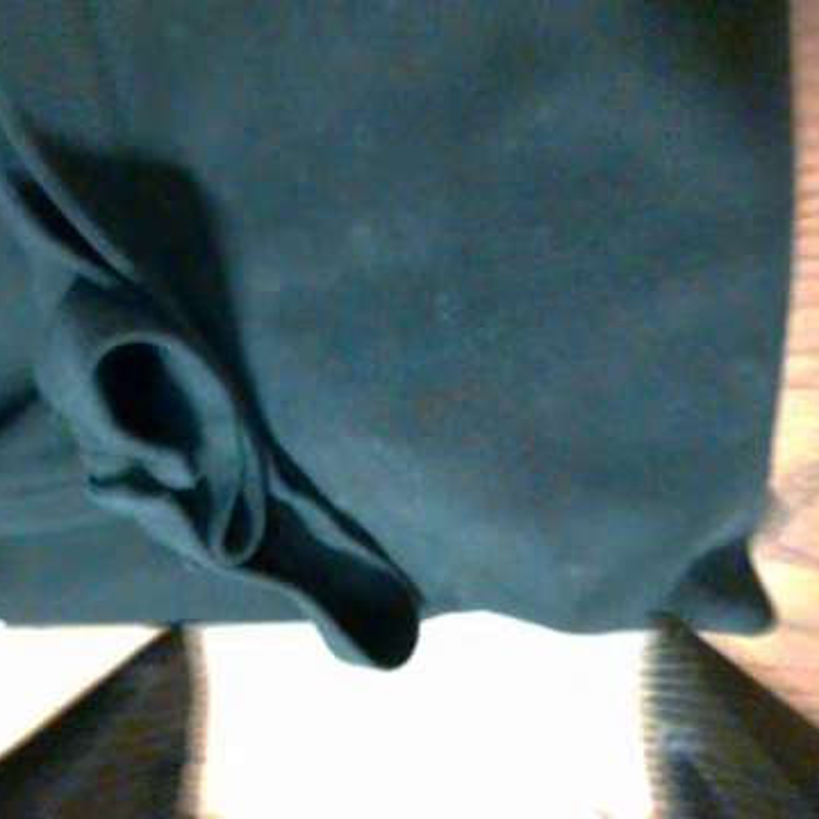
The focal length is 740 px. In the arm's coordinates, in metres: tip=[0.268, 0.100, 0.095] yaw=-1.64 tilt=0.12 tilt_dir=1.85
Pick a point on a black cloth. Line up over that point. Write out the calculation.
Black cloth: at (296, 294)
Going straight down, the gripper lands at: (460, 404)
Error right in the picture: about -0.039 m
Error up in the picture: about 0.021 m
Picture right, in the arm's axes = (cos(yaw), sin(yaw)) = (cos(-1.64), sin(-1.64)) = (-0.069, -0.998)
Picture up, in the arm's axes = (-sin(yaw), cos(yaw)) = (0.998, -0.069)
Move = error right * picture right + error up * picture up = -0.039 * (-0.069, -0.998) + 0.021 * (0.998, -0.069) = (0.024, 0.037) m
Goal = tip + move = (0.268, 0.100) + (0.024, 0.037) = (0.292, 0.137) m
Distance to move = sqrt(0.024^2 + 0.037^2) = 0.044 m
Lined up before the move (within 0.02 m)? 0.044 >= 0.02, so no
